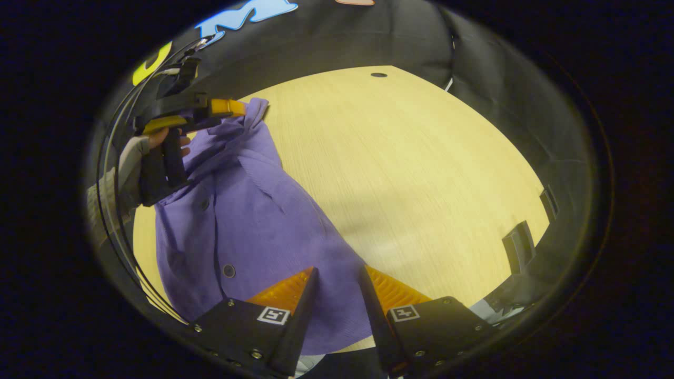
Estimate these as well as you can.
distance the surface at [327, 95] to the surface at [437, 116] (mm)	270
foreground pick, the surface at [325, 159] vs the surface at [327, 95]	surface at [325, 159]
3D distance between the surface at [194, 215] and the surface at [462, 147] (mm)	465
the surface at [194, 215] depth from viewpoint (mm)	198
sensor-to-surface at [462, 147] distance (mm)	221
